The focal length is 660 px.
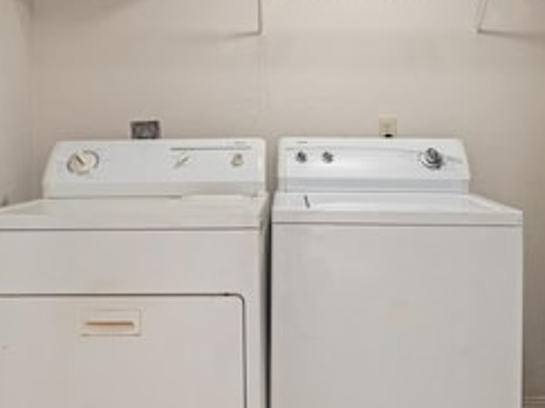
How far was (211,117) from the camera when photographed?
2815 millimetres

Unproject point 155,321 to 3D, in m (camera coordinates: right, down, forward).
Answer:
(-0.31, 0.30, 1.77)

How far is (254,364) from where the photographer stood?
1780mm

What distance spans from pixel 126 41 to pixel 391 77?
116 cm

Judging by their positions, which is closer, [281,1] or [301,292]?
[301,292]

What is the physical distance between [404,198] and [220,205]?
0.72m

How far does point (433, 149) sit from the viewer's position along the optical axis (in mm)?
2531

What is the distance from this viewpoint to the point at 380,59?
277 centimetres

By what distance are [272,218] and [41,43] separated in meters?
1.52

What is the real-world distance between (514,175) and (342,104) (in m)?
0.80

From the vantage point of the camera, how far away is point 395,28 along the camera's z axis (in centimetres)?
276

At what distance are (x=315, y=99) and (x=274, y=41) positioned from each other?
1.00ft

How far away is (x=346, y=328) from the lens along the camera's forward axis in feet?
6.40

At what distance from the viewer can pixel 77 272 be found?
176 cm

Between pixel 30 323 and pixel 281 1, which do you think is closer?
pixel 30 323

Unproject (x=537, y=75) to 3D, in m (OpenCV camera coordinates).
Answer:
(1.14, -0.56, 2.77)

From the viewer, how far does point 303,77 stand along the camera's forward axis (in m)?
2.79

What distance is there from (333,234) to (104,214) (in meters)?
0.65

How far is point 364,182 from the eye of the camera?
250 cm

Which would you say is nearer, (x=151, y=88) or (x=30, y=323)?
(x=30, y=323)

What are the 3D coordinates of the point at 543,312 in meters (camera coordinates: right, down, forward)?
(1.16, 0.45, 2.87)
